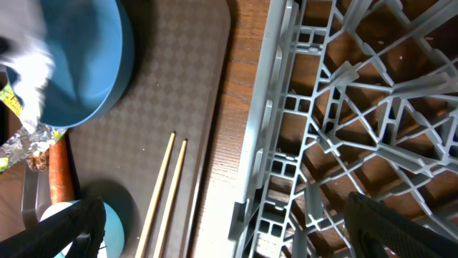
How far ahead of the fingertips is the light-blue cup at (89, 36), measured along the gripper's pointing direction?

0.274 metres

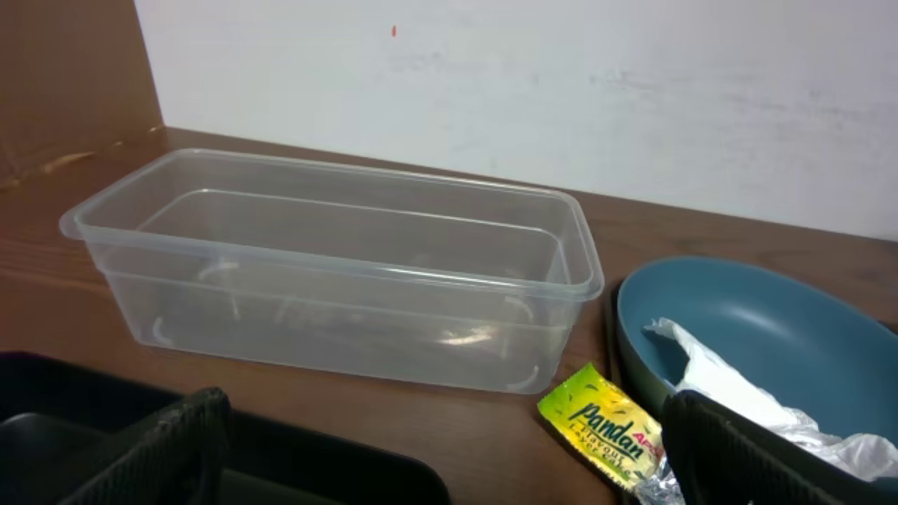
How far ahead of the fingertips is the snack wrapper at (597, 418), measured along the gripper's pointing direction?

0.128 metres

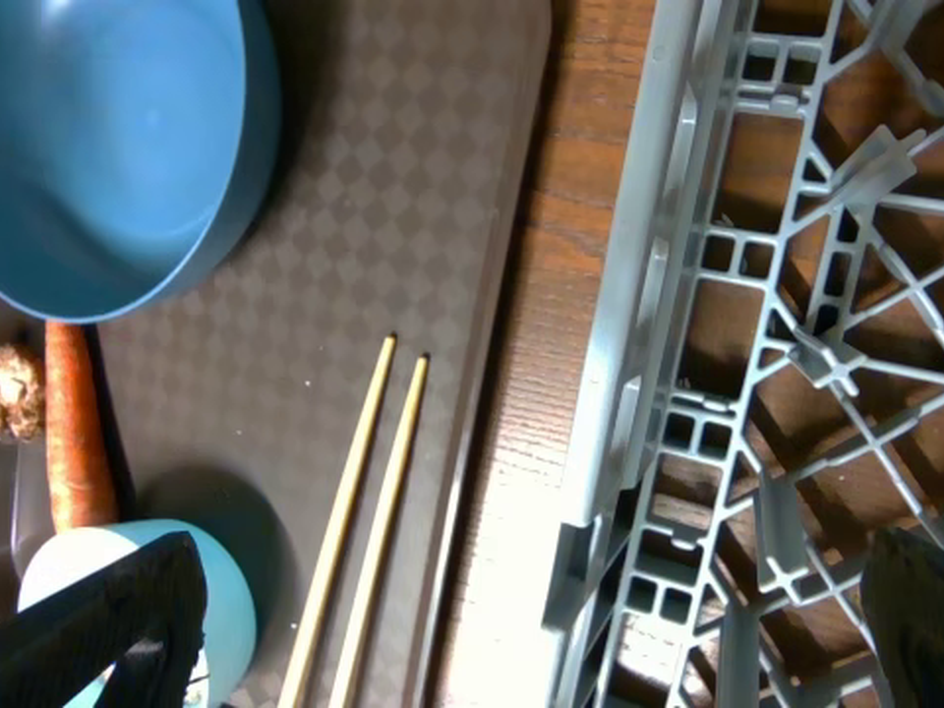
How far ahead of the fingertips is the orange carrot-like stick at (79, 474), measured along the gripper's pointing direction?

0.205 metres

